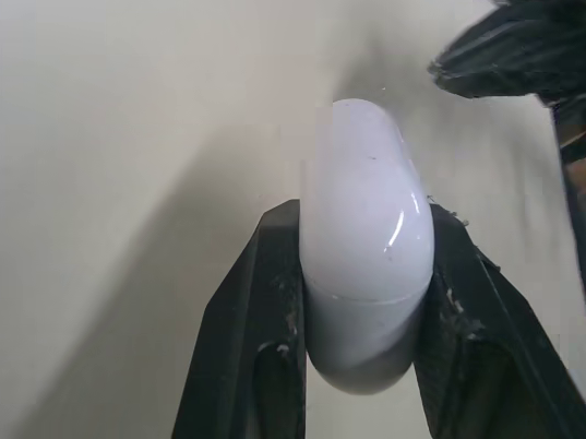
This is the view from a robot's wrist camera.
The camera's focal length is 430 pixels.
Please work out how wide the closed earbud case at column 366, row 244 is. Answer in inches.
0.8 in
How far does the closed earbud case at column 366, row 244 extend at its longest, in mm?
51 mm
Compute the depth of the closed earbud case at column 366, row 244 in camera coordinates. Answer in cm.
5.9 cm
